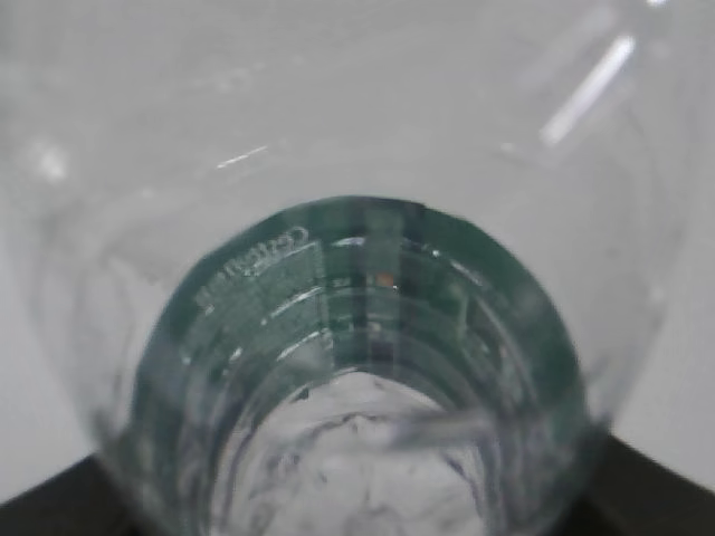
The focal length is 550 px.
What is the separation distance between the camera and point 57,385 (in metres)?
0.36

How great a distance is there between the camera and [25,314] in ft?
1.29

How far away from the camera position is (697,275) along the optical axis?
1.290 ft

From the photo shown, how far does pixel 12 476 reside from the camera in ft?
0.97
